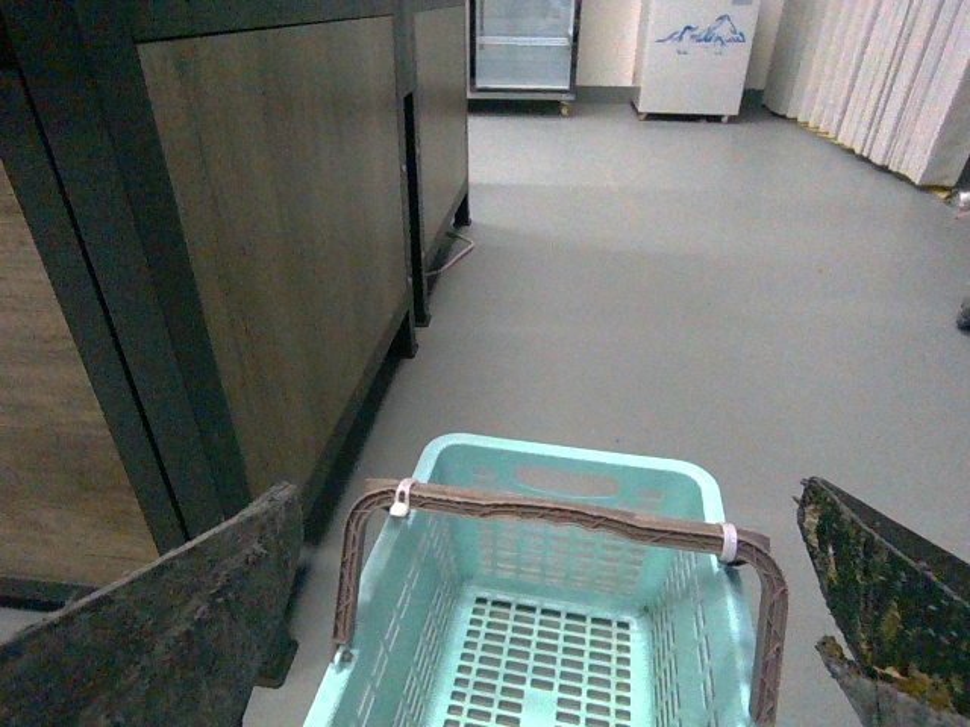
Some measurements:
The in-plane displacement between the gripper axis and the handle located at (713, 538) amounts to 0.127 metres to the right and 0.200 metres down.
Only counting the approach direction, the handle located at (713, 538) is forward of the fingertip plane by 0.183 metres.
